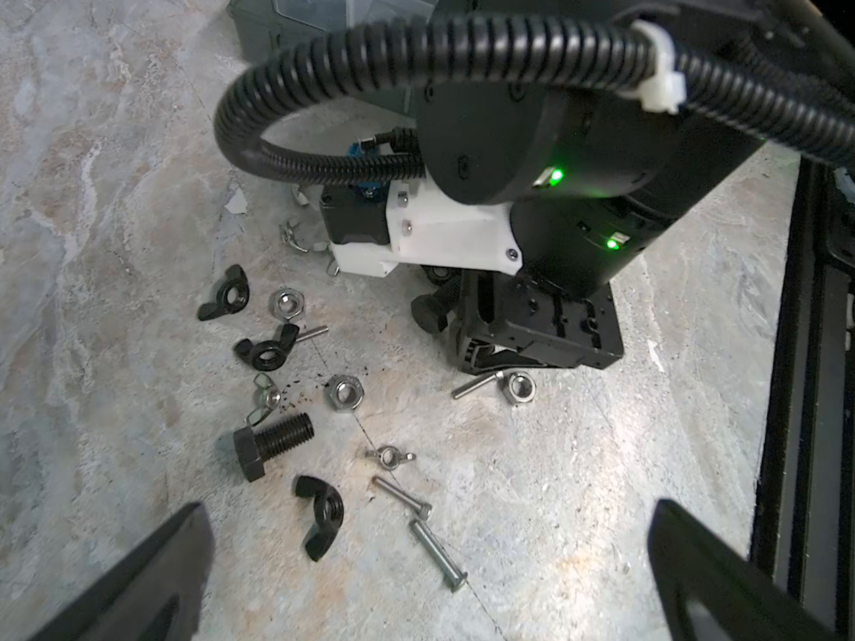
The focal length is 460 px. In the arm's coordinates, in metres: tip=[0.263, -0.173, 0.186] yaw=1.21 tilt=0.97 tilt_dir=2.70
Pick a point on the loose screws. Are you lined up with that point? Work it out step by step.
Loose screws: pixel (433, 552)
Spot straight below the gripper: (395, 516)
Gap right in the picture ≈ 0.021 m
Gap up in the picture ≈ -0.016 m
Picture right, in the arm's axes = (cos(yaw), sin(yaw)) = (cos(1.21), sin(1.21)) = (0.353, 0.936)
Picture up, in the arm's axes = (-sin(yaw), cos(yaw)) = (-0.936, 0.353)
Move = gap right × picture right + gap up × picture up = 0.021 × (0.353, 0.936) + (-0.016) × (-0.936, 0.353) = (0.022, 0.014) m
Goal = tip + move = (0.263, -0.173) + (0.022, 0.014) = (0.285, -0.159) m
Length of the move = √(0.022² + 0.014²) = 0.026 m
Lined up (within 0.02 m)? 0.026 ≥ 0.02, so no
